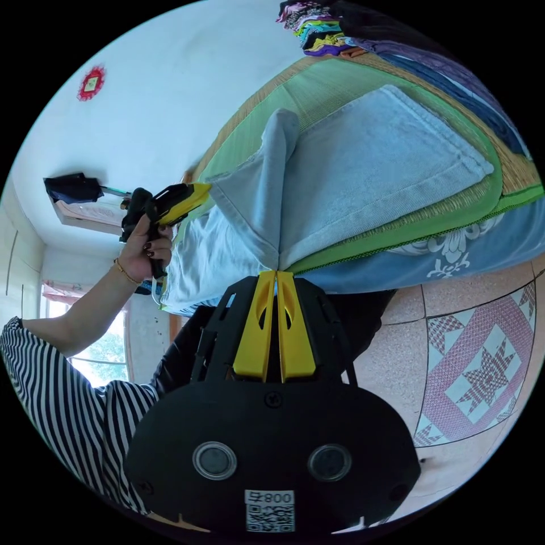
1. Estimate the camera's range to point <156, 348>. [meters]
About 3.018 meters
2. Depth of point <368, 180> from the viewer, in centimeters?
About 18.5 centimeters
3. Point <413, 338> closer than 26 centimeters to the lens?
Nope
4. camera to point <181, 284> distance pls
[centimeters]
About 67.4 centimeters
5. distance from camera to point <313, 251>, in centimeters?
About 23.1 centimeters
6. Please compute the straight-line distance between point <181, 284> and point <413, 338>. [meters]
About 1.205 meters
